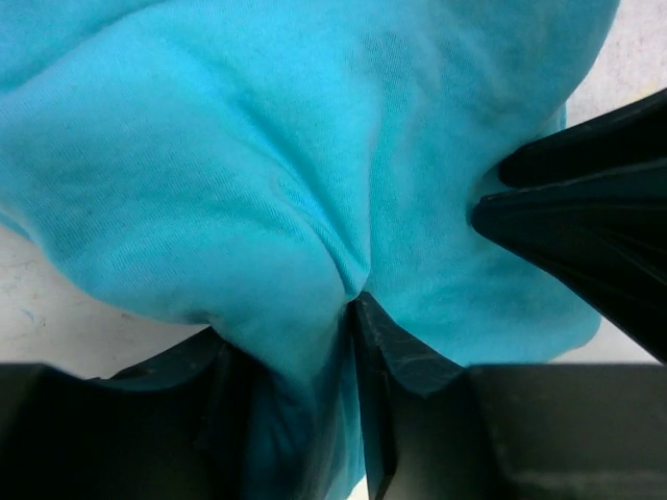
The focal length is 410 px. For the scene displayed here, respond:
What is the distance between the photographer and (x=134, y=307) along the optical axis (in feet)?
0.32

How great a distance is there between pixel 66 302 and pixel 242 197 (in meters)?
0.07

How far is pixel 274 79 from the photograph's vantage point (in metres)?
0.10

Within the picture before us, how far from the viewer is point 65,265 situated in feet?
0.32

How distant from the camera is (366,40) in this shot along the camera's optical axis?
113 millimetres

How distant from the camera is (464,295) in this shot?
153 millimetres

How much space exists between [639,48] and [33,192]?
0.24 m

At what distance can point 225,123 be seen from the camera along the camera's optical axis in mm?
101

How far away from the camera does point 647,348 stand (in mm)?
110

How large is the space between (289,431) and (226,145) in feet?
0.25

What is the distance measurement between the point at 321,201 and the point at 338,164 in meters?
0.01

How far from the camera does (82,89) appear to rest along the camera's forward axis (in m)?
0.09

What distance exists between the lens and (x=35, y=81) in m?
0.09

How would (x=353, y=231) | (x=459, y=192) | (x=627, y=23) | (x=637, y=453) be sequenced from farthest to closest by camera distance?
(x=627, y=23) → (x=459, y=192) → (x=353, y=231) → (x=637, y=453)

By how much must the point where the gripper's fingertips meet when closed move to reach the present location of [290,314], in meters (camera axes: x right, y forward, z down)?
(-0.004, -0.047, -0.002)

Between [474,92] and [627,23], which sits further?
[627,23]

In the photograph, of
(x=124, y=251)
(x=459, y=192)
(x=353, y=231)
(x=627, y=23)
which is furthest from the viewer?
(x=627, y=23)

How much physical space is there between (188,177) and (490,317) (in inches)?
4.80

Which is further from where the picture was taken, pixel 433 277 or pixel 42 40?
pixel 433 277

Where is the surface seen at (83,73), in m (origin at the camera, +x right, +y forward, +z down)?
(-0.053, 0.089, -0.040)

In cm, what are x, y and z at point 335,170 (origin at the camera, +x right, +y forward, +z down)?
(0.3, 11.4, -2.3)

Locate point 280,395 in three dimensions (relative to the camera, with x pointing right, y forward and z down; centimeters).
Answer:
(-1.2, 10.7, 3.7)

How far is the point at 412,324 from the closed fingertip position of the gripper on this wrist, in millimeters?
38

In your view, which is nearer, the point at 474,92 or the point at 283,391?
the point at 283,391

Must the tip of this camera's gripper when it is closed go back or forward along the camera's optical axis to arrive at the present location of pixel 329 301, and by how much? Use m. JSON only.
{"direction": "back", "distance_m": 0.038}

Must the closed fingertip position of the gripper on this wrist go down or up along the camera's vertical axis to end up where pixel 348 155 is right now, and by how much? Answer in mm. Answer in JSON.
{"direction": "up", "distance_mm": 44}
